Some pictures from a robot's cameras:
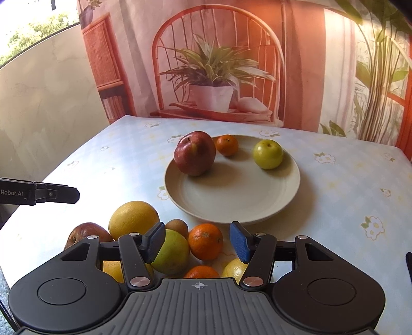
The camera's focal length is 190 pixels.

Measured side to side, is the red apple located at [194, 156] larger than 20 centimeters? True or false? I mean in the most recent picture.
false
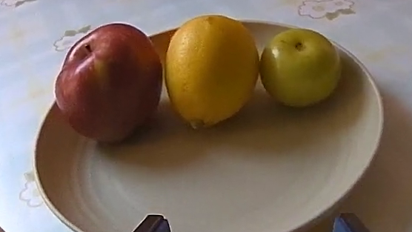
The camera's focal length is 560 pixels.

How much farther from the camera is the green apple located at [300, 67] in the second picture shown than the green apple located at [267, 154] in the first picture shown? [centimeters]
4.1 centimeters
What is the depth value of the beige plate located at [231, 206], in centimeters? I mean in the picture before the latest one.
25.0 centimeters
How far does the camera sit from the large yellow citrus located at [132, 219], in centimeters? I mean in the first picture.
19.5 centimeters
